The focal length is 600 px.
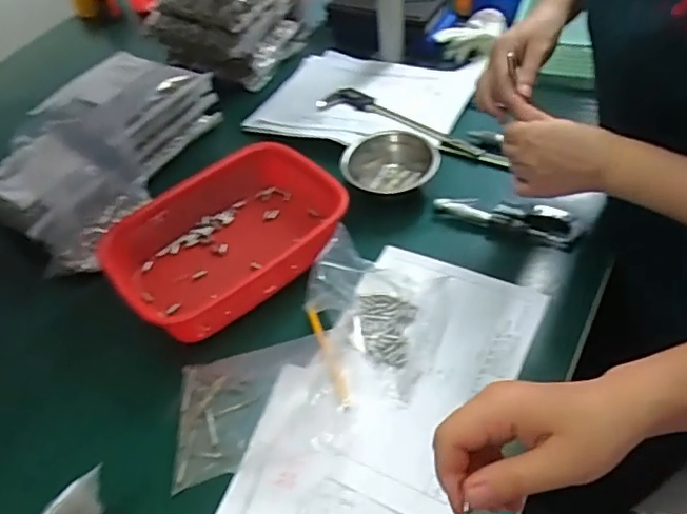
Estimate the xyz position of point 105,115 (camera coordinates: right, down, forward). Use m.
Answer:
(-0.295, -0.176, 0.746)

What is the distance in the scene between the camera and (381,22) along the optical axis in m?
1.016

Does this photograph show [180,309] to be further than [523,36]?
Yes

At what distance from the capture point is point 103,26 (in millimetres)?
1169

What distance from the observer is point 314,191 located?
785mm

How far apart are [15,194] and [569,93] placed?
0.791 metres

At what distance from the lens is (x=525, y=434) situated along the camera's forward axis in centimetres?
31.9

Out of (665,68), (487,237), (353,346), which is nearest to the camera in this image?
(665,68)

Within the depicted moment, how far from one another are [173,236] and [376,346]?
31.5 cm

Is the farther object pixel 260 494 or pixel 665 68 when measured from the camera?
pixel 260 494

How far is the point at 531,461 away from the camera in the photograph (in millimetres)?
311

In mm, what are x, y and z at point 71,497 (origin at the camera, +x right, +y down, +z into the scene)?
(-224, 198, 493)

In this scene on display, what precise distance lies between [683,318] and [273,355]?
0.424m

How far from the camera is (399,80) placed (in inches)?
39.02

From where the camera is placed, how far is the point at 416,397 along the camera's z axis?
0.620 meters

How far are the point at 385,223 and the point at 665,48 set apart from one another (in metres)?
0.385

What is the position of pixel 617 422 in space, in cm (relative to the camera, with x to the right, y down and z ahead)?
(14.6, 8.8, 31.9)

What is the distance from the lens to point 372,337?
67.2cm

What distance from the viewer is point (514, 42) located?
600 mm

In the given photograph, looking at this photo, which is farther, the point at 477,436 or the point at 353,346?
the point at 353,346

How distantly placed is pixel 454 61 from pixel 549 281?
0.458 metres

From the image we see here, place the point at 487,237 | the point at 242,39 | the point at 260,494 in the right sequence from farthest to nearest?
the point at 242,39, the point at 487,237, the point at 260,494

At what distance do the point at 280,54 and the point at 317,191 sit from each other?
0.354m
